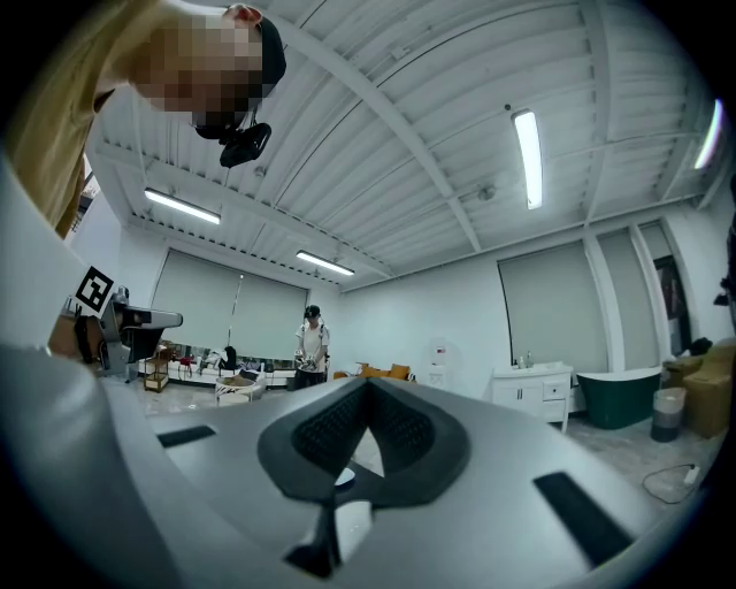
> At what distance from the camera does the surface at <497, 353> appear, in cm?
212.7 cm
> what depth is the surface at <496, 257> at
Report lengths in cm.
245.9 cm
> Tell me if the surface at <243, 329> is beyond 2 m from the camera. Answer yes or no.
yes
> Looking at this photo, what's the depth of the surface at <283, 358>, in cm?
373.2 cm
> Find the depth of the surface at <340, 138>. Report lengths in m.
1.226 m
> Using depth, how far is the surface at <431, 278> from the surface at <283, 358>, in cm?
373.6 cm
